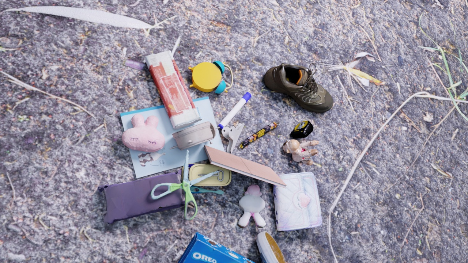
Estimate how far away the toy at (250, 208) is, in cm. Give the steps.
Opposite edges: (256, 184), (257, 226)
Physical size: about 11.7 cm
Size in the image = sqrt((257 - 256)^2 + (226 - 184)^2) = 42 px
Focal length: about 340 px
Depth = focal length * physical size / size in the image = 340 * 11.7 / 42 = 94.7 cm
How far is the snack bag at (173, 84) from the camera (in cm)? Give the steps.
Opposite edges: (157, 53), (187, 126)
Physical size: about 21.9 cm
Size in the image = sqrt((187 - 157)^2 + (126 - 53)^2) = 79 px
Depth = focal length * physical size / size in the image = 340 * 21.9 / 79 = 94.3 cm
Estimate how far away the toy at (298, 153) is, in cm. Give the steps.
Opposite edges: (283, 150), (317, 150)
Physical size: about 10.3 cm
Size in the image = 317 - 283 = 34 px
Depth = focal length * physical size / size in the image = 340 * 10.3 / 34 = 103.0 cm
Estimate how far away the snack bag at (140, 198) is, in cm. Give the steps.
Opposite edges: (105, 205), (182, 190)
Physical size: about 19.2 cm
Size in the image = sqrt((182 - 105)^2 + (205 - 190)^2) = 78 px
Depth = focal length * physical size / size in the image = 340 * 19.2 / 78 = 83.7 cm
